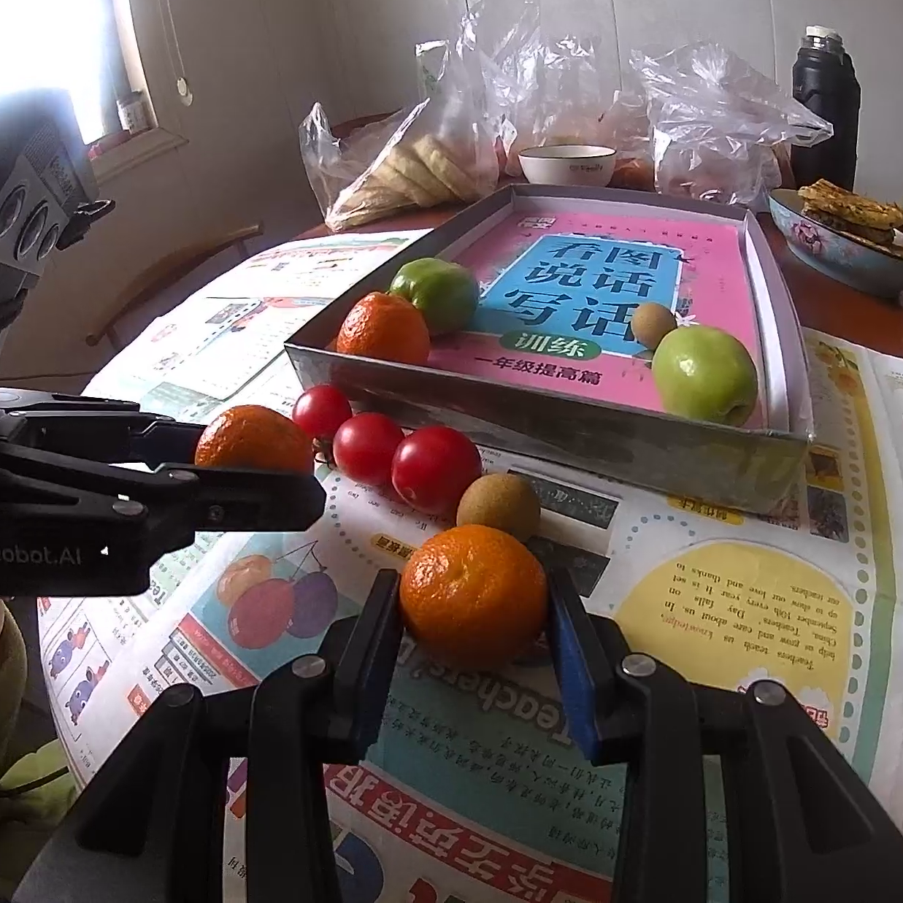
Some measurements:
Please work out how wide the orange @ 474,594 is. (in inches) Answer: About 1.4 inches across.
Is the orange @ 474,594 or is the small brown kiwi @ 652,321 the farther one from the camera? Answer: The small brown kiwi, by depth.
